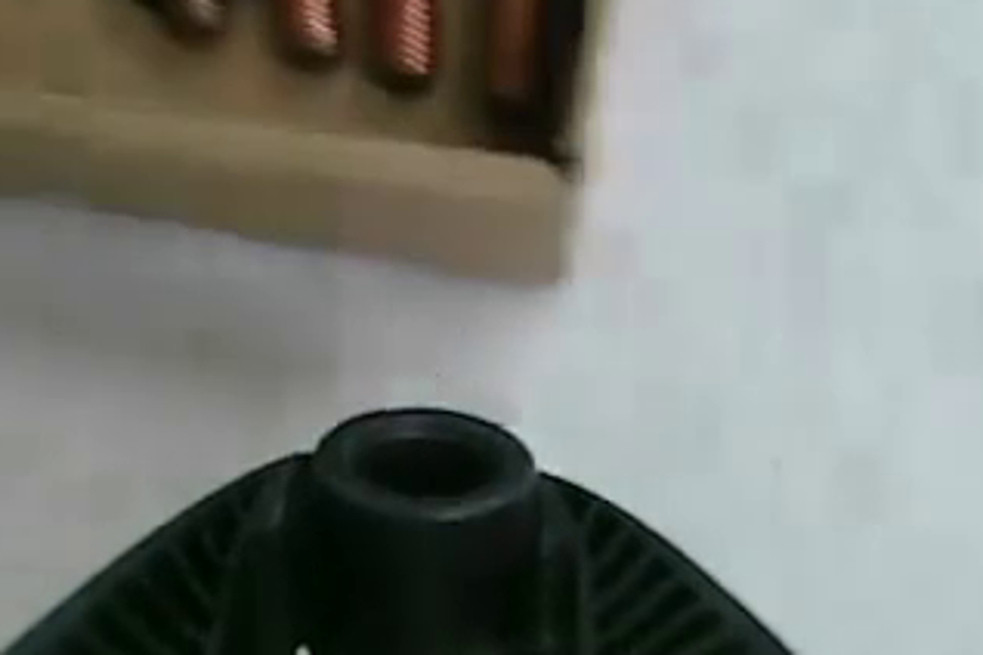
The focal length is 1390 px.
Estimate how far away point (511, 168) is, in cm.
15.5
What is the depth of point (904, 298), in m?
0.190
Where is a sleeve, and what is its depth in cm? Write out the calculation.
Location: (415, 622)
Edges: (302, 612), (520, 653)
Size in pixels = sqrt((520 - 302)^2 + (653 - 612)^2) = 222 px
True size ≈ 1.9 cm
Depth = focal length * true size / size in pixels = 1390 * 1.9 / 222 = 11.9 cm
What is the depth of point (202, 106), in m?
0.199
